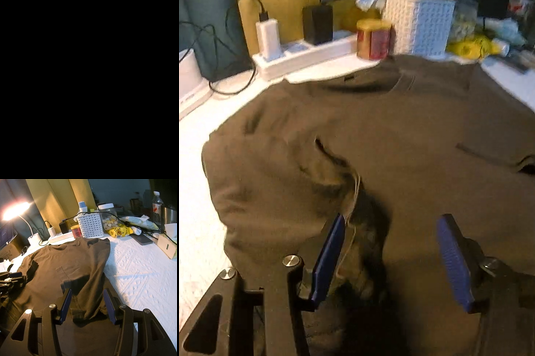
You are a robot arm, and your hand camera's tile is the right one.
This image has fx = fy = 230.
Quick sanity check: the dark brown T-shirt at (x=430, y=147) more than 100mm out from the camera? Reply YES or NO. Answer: YES
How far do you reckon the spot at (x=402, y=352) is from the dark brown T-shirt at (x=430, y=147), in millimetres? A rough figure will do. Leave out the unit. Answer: 178
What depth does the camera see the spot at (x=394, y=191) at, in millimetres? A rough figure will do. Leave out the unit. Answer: 178
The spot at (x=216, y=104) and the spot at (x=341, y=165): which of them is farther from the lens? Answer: spot at (x=216, y=104)
